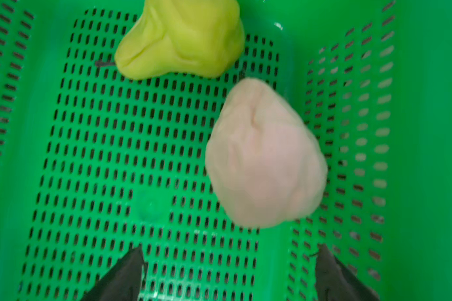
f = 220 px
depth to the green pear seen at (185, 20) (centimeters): 12.6
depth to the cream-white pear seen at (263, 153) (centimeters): 11.5
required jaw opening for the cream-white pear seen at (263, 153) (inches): 2.4
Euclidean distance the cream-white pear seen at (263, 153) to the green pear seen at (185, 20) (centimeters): 8.3
